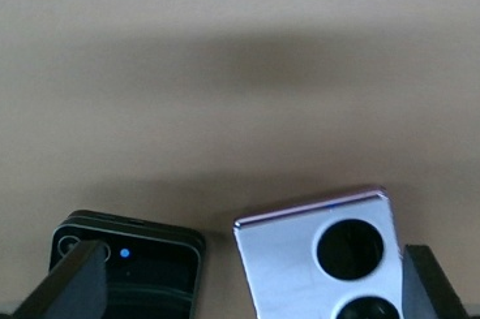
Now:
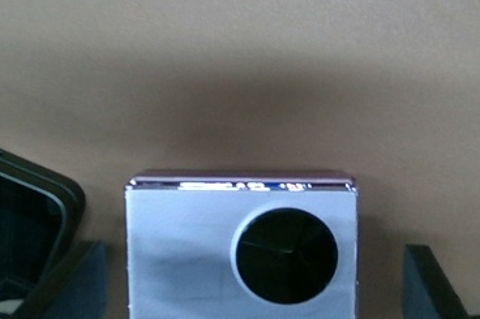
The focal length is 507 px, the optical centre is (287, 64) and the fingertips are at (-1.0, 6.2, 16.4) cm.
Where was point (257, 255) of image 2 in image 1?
[331, 253]
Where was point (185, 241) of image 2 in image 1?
[281, 254]
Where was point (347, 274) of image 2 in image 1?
[392, 252]
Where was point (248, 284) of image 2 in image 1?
[329, 273]
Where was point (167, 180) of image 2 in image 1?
[260, 218]
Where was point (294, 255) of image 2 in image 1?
[354, 247]
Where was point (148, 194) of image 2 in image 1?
[249, 230]
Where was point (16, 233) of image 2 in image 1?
[170, 274]
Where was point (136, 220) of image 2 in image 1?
[245, 249]
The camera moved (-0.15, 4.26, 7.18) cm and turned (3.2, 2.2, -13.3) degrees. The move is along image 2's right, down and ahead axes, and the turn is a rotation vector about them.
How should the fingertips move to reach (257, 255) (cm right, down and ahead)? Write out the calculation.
In image 1: (331, 253)
Lens distortion: small
With the camera's turn undone = (331, 253) rotated by (-3.2, -2.2, 13.3) degrees = (263, 288)
Shift in y = 288 − 255 = 33 px
Pixels from centre = 288 − 64 = 224 px
Depth = (focal length × move down − pixels from centre × move ahead) / shift = (507 × 4.26 − 224 × 7.18) / 33 = (2159.82 − 1608.32) / 33 = 551.5 / 33 = 16.7 cm
Right of the camera = (x − centre x) × depth / focal length = (257 − 287) × 16.7 / 507 = -1.0 cm
Down from the camera = (y − centre y) × depth / focal length = (255 − 64) × 16.7 / 507 = 6.3 cm
Offset = (right, down, depth) − fingertips = (-1.0, 6.3, 16.7) − (-1.0, 6.2, 16.4) = (0.0, 0.1, 0.3) cm
Between the fingers? yes
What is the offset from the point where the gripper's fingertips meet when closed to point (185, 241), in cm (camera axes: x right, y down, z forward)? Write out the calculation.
In image 1: (281, 254)
Lens distortion: small
With the camera's turn undone = (281, 254) rotated by (-3.2, -2.2, 13.3) degrees = (213, 278)
Shift in y = 278 − 241 = 37 px
Pixels from centre = 278 − 64 = 214 px
Depth = (focal length × move down − pixels from centre × move ahead) / shift = (507 × 4.26 − 214 × 7.18) / 37 = (2159.82 − 1536.52) / 37 = 623.3 / 37 = 16.8 cm
Right of the camera = (x − centre x) × depth / focal length = (185 − 287) × 16.8 / 507 = -3.4 cm
Down from the camera = (y − centre y) × depth / focal length = (241 − 64) × 16.8 / 507 = 5.9 cm
Offset = (right, down, depth) − fingertips = (-3.4, 5.9, 16.8) − (-1.0, 6.2, 16.4) = (-2.4, -0.3, 0.4) cm
Between the fingers? maybe
